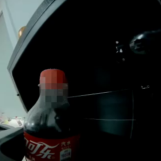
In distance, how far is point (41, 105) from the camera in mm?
62

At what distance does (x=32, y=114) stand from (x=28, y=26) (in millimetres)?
146

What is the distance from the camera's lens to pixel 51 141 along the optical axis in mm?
47

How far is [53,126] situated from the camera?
0.176 ft

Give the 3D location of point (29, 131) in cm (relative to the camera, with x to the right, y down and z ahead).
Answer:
(-4.3, 4.7, 4.8)

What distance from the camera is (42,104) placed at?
6.3 centimetres

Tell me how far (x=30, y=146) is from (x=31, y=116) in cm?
3.0

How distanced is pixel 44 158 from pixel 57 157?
0.49 inches

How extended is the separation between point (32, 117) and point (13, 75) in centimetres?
21.3

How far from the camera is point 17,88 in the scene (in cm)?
18.2

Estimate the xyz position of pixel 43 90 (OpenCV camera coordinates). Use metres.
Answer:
(-0.037, 0.010, 0.068)

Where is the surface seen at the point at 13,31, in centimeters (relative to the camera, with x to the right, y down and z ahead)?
(-59.9, -52.7, 49.8)

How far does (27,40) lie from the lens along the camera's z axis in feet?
0.371

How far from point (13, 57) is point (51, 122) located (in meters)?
0.204

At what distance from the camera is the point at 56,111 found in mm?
62

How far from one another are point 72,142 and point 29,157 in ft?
0.158

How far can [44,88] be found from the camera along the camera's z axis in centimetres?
6.8

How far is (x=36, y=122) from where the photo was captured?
0.171 ft
